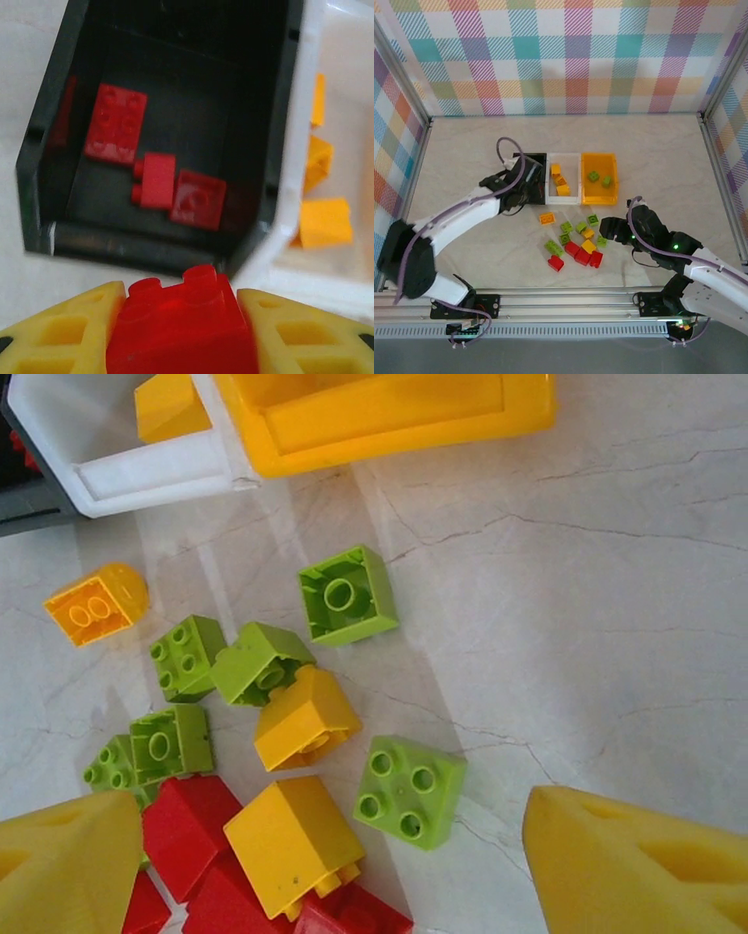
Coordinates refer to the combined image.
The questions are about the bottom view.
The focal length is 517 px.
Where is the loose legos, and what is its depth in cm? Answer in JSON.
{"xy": [302, 725], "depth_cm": 19.2}
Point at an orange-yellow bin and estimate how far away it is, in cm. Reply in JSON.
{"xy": [407, 416], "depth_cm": 18.4}
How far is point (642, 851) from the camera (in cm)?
6.6
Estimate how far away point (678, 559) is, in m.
0.169
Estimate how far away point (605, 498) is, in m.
0.183
